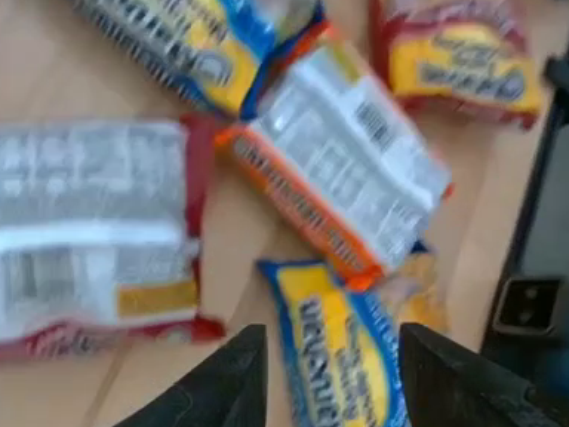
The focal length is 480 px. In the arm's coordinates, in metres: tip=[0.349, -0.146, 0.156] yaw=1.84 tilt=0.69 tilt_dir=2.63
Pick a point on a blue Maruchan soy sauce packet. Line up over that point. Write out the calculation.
Blue Maruchan soy sauce packet: pixel (205, 37)
Spot straight below the gripper: (181, 335)
Offset right in the picture ≈ 0.010 m
Offset up in the picture ≈ 0.146 m
Picture right, in the arm's axes = (cos(yaw), sin(yaw)) = (cos(1.84), sin(1.84)) = (-0.266, 0.964)
Picture up, in the arm's axes = (-sin(yaw), cos(yaw)) = (-0.964, -0.266)
Move = offset right × picture right + offset up × picture up = 0.010 × (-0.266, 0.964) + 0.146 × (-0.964, -0.266) = (-0.143, -0.029) m
Target = tip + move = (0.349, -0.146) + (-0.143, -0.029) = (0.206, -0.175) m
Length of the move = √((-0.143)² + (-0.029)²) = 0.146 m
Lined up to begin with (within 0.02 m)? 0.146 ≥ 0.02, so no
